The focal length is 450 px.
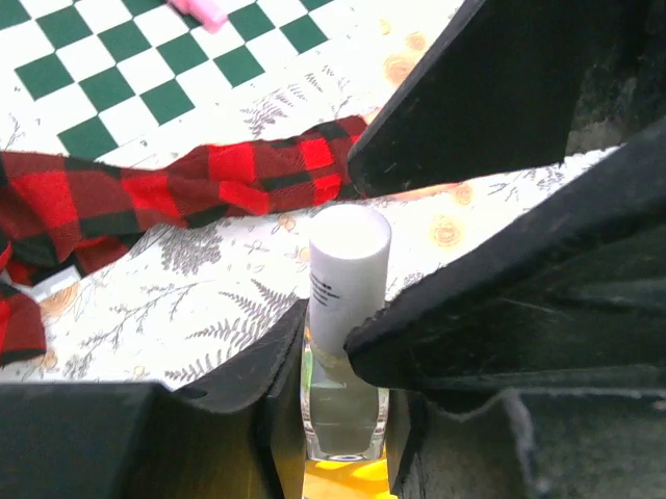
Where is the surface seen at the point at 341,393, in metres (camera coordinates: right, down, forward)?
(0.002, 0.032, 0.098)

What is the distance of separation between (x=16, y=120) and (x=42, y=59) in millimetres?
62

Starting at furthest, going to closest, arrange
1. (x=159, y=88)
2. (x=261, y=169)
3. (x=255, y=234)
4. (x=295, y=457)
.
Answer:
(x=159, y=88) → (x=255, y=234) → (x=261, y=169) → (x=295, y=457)

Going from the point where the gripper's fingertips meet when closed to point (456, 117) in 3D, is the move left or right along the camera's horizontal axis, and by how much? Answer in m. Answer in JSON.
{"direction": "right", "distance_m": 0.023}

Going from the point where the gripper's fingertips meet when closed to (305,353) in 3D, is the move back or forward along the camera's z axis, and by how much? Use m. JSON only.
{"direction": "back", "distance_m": 0.047}

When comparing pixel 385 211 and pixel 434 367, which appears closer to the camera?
pixel 434 367

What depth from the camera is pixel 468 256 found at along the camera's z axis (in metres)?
0.058

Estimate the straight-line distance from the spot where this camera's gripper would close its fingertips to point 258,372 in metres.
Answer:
0.064

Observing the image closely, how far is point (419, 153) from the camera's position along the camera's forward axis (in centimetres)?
10.5

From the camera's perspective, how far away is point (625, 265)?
44mm

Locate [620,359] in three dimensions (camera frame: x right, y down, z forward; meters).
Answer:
(0.039, 0.015, 0.059)

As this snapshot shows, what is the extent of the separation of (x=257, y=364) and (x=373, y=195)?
51 millimetres

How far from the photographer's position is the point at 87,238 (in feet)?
1.080

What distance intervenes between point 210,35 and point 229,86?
5.8 centimetres

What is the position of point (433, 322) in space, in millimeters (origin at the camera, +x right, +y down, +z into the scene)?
(14, 10, 60)

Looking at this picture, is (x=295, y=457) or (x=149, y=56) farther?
(x=149, y=56)

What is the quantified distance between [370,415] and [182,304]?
0.950ft

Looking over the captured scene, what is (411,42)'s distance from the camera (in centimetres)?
45.8

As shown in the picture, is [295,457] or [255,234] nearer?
[295,457]

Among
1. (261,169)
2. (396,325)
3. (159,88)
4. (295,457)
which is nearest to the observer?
(396,325)

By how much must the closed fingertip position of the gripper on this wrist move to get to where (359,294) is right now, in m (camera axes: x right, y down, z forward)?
(0.000, -0.012, -0.065)

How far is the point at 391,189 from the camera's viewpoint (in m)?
0.113

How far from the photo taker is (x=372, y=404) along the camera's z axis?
3.90 inches

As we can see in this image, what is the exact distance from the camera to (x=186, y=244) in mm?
372

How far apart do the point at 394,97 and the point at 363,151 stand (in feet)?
0.046

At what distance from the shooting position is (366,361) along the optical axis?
0.075 meters

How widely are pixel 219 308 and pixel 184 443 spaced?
0.326 m
